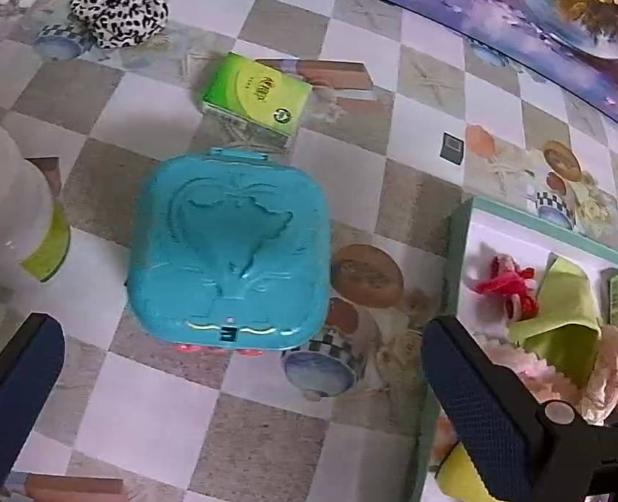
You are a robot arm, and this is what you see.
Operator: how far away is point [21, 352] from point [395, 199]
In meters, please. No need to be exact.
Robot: 0.27 meters.
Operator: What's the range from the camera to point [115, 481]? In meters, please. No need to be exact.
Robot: 0.21 meters.
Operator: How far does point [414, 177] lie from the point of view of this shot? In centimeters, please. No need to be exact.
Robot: 32 centimeters.
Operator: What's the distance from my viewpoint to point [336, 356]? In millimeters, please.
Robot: 266 millimeters.
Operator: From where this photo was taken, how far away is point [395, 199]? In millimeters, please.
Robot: 310 millimeters.
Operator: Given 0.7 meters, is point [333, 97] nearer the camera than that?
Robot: Yes.
